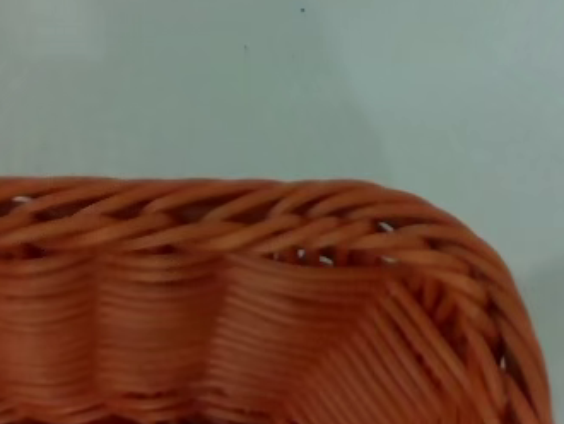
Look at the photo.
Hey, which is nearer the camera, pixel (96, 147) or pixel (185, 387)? Pixel (185, 387)
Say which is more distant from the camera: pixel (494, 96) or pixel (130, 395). Pixel (494, 96)
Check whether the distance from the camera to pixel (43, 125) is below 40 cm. Yes
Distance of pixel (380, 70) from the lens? 28.5 cm
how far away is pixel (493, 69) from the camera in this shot 28.8 cm
